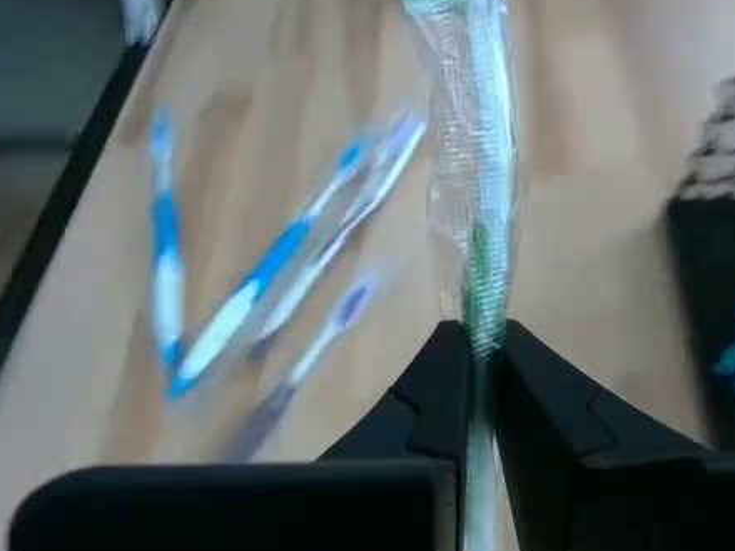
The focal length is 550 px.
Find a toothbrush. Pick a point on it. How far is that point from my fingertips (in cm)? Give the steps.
Where the fingertips would meet: at (489, 350), depth ≈ 10.9 cm
Toothbrush: at (233, 313), depth ≈ 28.6 cm
Forward = object depth - fingertip depth = 28.6 - 10.9 = 17.7 cm
Right of the fingertips ≈ -11.7 cm
Down from the fingertips ≈ 1.1 cm
Straight-line distance = √(forward² + right² + down²) = √(17.7² + (-11.7)² + 1.1²) = 21.2 cm
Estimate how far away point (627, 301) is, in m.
0.29
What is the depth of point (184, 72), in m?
0.41
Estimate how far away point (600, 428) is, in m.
0.06
